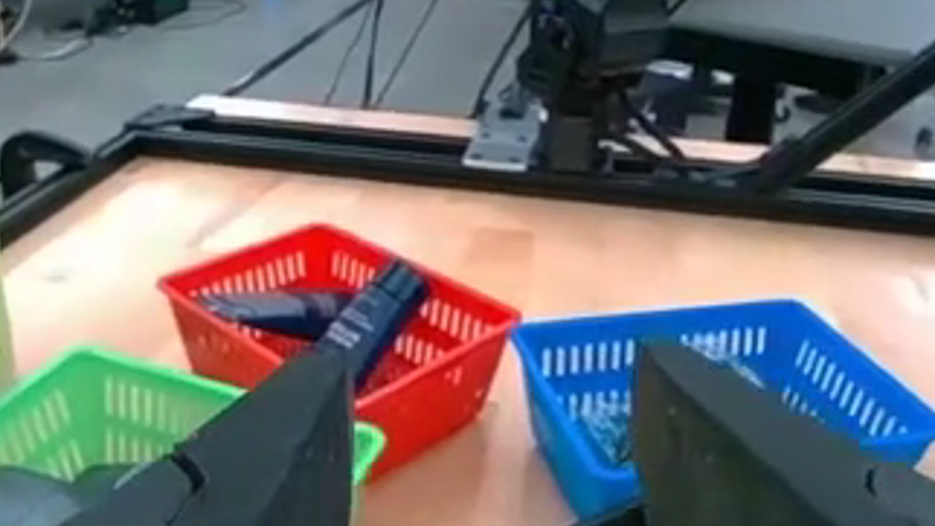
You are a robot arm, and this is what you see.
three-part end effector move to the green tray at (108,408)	left by 5.8 inches, down by 7.1 inches and forward by 10.9 inches
